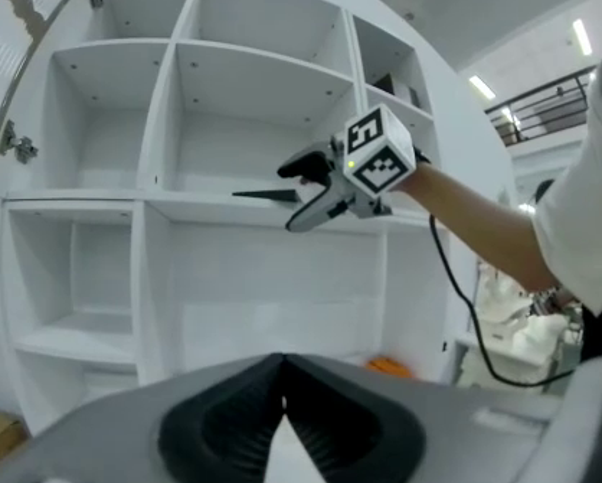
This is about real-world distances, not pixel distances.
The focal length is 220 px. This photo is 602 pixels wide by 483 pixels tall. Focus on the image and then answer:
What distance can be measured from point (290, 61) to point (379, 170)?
1.148 feet

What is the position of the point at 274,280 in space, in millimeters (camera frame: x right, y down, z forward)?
(-74, 110, 606)

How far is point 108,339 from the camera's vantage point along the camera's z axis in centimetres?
30.3

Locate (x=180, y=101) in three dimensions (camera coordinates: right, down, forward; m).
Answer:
(-0.282, -0.346, 0.430)

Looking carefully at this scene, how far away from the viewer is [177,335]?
495 mm

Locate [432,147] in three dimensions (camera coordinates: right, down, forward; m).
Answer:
(0.398, -0.278, 0.589)

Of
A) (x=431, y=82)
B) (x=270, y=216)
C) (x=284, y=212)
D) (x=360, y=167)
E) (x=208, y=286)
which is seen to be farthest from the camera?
(x=431, y=82)

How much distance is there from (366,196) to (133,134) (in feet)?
2.02

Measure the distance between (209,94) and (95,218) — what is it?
15.94 inches

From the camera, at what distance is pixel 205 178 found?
53.8 cm

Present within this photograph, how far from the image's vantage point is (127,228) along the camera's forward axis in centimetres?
45.0

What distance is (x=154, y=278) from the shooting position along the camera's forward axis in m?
0.35

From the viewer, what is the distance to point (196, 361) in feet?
1.67

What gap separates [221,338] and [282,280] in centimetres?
23.8

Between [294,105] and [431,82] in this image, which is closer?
[294,105]

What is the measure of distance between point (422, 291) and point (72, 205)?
859mm

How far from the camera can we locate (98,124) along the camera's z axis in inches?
16.44

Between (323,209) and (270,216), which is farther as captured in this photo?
(270,216)

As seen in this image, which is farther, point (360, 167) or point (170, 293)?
point (170, 293)

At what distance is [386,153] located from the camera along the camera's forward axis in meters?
0.23

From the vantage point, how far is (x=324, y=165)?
33.4 centimetres

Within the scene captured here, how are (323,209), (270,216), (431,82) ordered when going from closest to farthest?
(323,209), (270,216), (431,82)

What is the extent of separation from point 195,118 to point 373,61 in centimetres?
66.9
